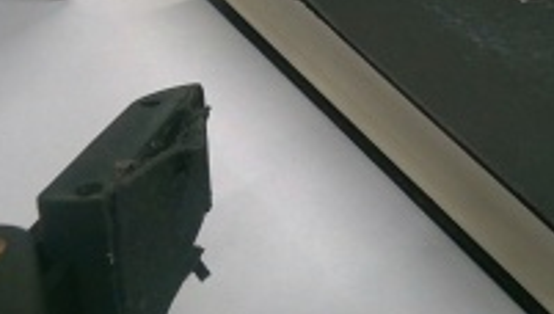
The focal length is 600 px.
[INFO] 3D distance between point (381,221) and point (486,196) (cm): 3
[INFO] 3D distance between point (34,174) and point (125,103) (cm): 3
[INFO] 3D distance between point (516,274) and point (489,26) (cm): 7
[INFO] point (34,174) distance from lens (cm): 17
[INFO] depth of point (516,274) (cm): 15
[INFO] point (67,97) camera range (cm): 19
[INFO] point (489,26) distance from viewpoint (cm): 17
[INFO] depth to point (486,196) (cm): 15
